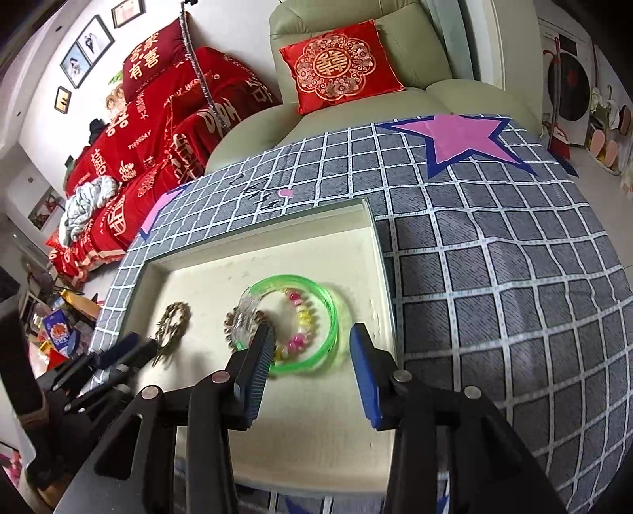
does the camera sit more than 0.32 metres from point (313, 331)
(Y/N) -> N
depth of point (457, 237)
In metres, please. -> Roughly 0.180 metres from the viewpoint.
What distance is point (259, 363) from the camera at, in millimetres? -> Roughly 91 millimetres.
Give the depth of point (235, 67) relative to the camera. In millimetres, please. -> Close to 1026 millimetres.
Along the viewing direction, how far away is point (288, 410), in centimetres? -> Close to 15.0 centimetres.
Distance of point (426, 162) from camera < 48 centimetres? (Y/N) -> Y
